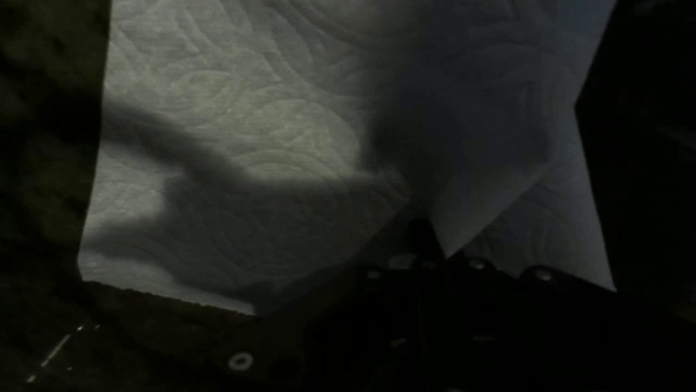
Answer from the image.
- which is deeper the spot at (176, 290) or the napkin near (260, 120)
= spot at (176, 290)
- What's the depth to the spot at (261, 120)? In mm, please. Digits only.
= 139
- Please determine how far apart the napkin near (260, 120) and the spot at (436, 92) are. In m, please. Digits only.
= 0.062
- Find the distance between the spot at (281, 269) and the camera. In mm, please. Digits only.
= 167
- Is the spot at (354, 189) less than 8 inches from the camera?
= Yes
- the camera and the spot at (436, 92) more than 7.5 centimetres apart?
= Yes
